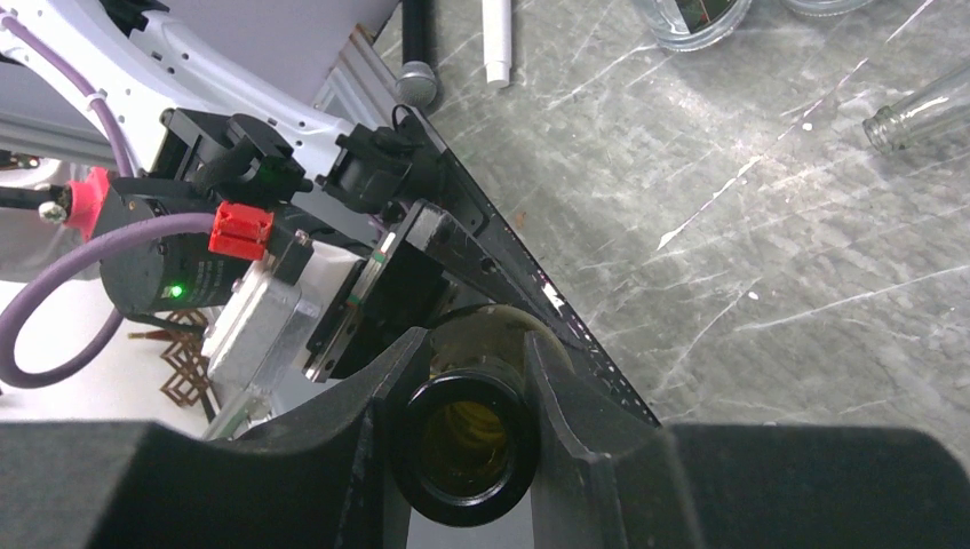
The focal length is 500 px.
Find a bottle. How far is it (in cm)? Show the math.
Pixel: (931, 111)
Endpoints: (914, 92), (936, 134)
Size in the image = sqrt((936 - 914)^2 + (134 - 92)^2) = 47 px
Actual size ≈ 3.1 cm
Depth = focal length * actual size / size in the image = 500 * 3.1 / 47 = 33.0 cm
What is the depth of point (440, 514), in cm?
10.0
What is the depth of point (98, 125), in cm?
32.7
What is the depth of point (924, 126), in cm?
32.2
